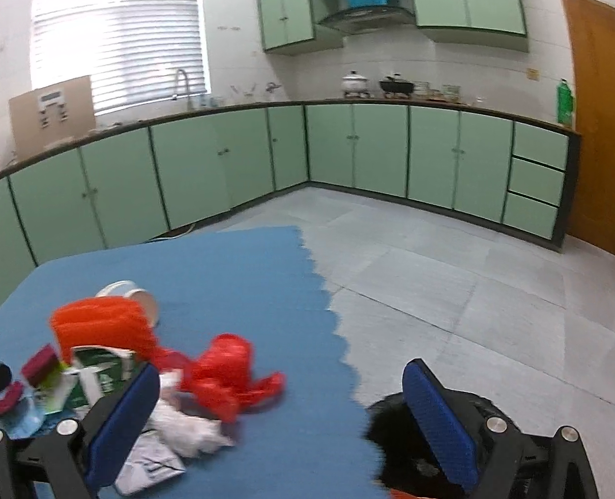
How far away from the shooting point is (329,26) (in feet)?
6.875

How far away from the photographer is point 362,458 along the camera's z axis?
16.2cm

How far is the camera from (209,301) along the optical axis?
33.6 centimetres

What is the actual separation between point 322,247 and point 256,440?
1436 mm

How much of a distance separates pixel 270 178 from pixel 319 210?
1.712 feet

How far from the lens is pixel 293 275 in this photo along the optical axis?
1.215 feet

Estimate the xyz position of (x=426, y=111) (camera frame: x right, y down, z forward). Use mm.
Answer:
(810, -933, 1773)

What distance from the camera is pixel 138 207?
5.193 feet

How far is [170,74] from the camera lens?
6.334 feet

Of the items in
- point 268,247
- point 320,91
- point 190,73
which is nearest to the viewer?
point 268,247

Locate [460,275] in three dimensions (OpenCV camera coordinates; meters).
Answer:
(0.725, 0.109, 1.295)

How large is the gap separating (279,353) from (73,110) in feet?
6.275

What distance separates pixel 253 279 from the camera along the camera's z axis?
0.373 meters

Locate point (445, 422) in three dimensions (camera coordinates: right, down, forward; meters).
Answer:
(0.042, 0.049, 0.072)

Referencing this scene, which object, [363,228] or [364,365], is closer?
[364,365]

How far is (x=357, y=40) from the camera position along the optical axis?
2.329 m

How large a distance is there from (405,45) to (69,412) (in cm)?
290.3

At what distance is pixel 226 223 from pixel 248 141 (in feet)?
2.051

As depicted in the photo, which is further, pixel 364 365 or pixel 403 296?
pixel 403 296

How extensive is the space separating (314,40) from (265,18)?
0.644 metres

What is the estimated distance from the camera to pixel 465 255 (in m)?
1.471

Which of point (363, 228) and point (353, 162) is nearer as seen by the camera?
point (363, 228)

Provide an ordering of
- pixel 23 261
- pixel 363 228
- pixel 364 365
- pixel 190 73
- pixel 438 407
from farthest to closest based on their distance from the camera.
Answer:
pixel 190 73
pixel 363 228
pixel 23 261
pixel 364 365
pixel 438 407
